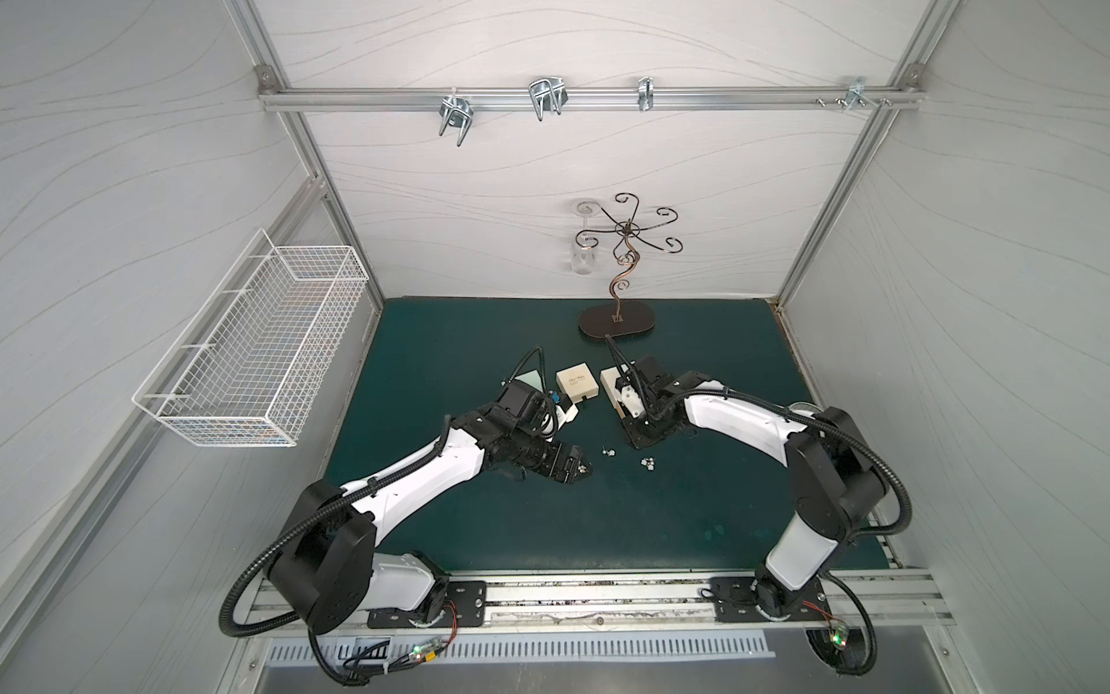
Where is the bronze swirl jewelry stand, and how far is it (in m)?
(629, 245), 0.988 m
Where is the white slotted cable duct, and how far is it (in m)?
(739, 646), 0.717 m
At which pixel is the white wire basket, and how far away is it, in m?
(303, 302), 0.790 m
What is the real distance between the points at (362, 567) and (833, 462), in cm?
55.4
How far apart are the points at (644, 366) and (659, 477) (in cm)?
29.6
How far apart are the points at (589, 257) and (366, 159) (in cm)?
55.4
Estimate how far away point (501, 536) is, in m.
0.829
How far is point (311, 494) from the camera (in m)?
0.441
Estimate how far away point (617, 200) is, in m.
1.008
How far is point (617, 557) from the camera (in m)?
0.804
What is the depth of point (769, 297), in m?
1.274
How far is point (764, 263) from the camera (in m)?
1.179
